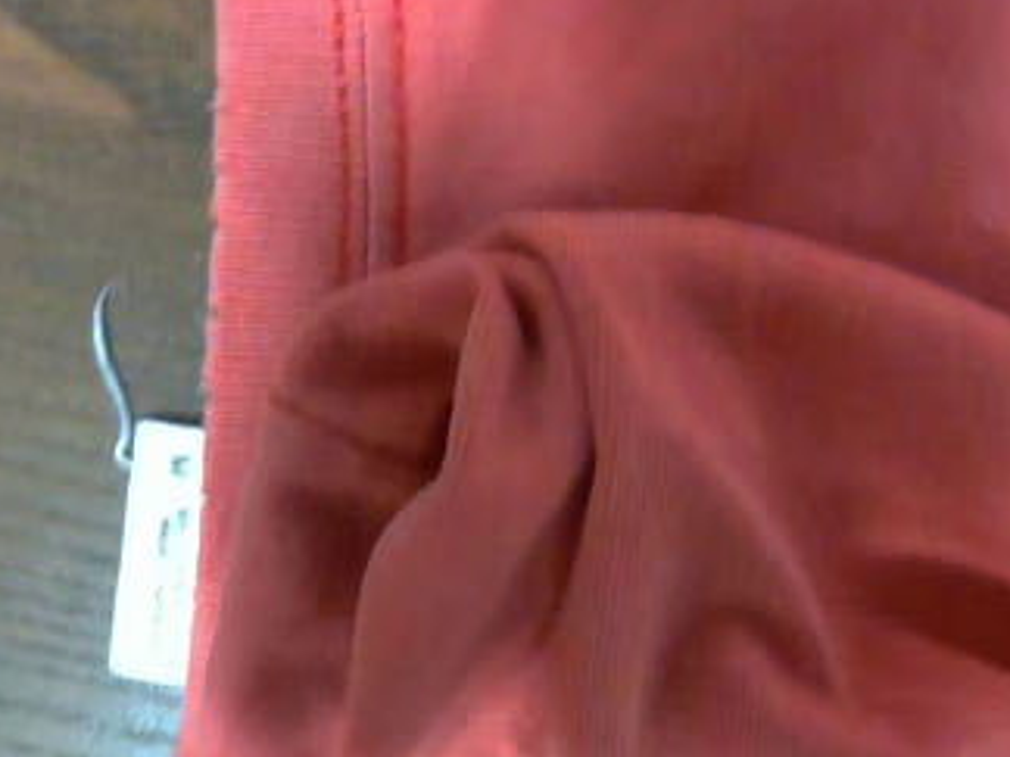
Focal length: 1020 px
the white tag near x=166, y=475 physical width:
1.0cm
true distance the white tag near x=166, y=475 to the cloth near x=836, y=412:
7.7cm
length (the white tag near x=166, y=475):
3.3cm
